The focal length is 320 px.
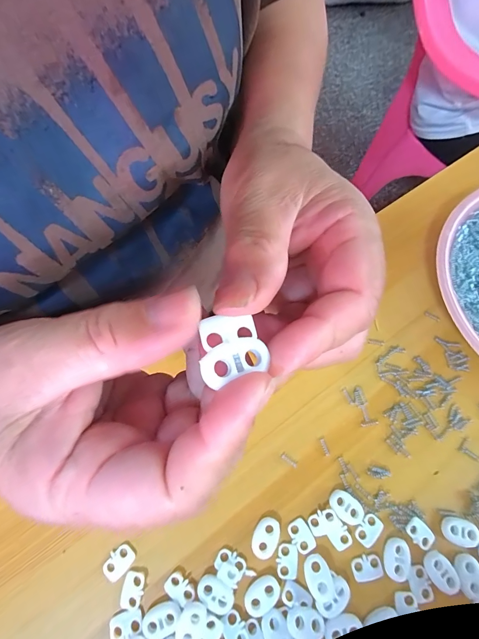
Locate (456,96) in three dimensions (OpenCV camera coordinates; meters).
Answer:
(0.356, -0.364, 0.531)

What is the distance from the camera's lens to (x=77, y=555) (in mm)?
200

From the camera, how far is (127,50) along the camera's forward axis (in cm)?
13.9

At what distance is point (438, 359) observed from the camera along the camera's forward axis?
9.69 inches

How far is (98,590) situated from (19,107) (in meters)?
0.257

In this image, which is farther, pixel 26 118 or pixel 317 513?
pixel 317 513

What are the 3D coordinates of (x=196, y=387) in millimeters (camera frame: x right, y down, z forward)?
(-16, 25, 119)

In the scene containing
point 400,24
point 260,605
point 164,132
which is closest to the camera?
point 164,132

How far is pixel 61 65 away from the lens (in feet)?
0.446

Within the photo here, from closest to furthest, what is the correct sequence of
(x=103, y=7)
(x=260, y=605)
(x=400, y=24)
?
(x=103, y=7), (x=260, y=605), (x=400, y=24)

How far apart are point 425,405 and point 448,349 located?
4.9 centimetres

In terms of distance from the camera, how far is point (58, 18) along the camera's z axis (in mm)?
127

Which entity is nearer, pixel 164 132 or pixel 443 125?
pixel 164 132

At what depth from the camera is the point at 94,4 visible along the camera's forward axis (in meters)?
0.129

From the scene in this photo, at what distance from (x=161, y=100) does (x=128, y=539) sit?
0.249 m

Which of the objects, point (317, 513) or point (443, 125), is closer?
point (317, 513)

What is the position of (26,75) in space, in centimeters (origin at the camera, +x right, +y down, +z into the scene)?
(-8.6, -9.9, 13.1)

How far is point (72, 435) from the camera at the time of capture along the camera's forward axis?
0.314 feet

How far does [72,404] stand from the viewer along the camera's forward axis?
10.1 centimetres

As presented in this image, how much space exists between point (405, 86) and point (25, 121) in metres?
0.751

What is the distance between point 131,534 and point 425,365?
23.4cm

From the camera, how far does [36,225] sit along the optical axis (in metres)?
0.153
